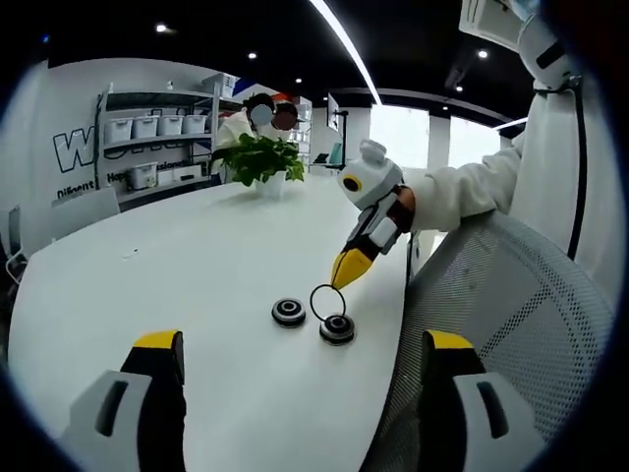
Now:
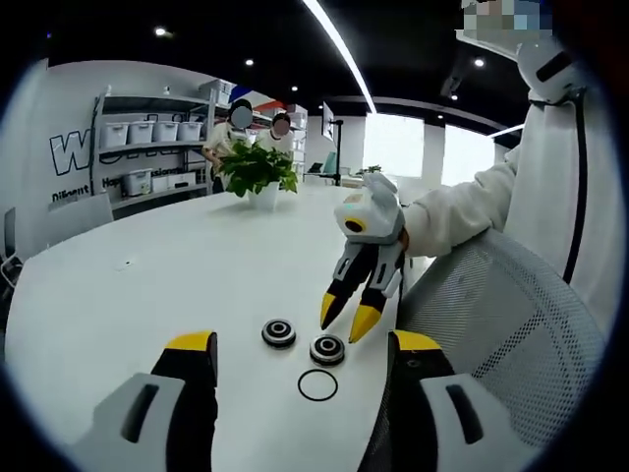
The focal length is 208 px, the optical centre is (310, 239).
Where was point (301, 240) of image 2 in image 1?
[308, 226]
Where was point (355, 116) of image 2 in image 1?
[360, 107]
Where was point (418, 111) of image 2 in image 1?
[423, 102]
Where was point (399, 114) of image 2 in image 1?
[404, 105]
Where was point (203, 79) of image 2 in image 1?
[207, 73]
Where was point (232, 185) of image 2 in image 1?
[239, 175]
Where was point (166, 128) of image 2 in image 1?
[171, 122]
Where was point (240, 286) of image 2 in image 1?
[248, 269]
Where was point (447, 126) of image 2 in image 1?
[452, 117]
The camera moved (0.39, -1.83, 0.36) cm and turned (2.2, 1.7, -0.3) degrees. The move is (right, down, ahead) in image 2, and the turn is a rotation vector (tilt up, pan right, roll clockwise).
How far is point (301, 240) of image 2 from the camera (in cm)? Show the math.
In image 1: (308, 226)
Lens distortion: small
Corrected for the turn = (308, 226) rotated by (-2.2, -1.7, 0.3) degrees = (302, 234)
Parallax in y = 234 - 240 = -6 px, too small to triangulate
Depth ~ 59.3 cm
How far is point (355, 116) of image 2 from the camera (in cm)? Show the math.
In image 1: (360, 107)
Lens distortion: too large to triangulate
Depth ~ 522.5 cm
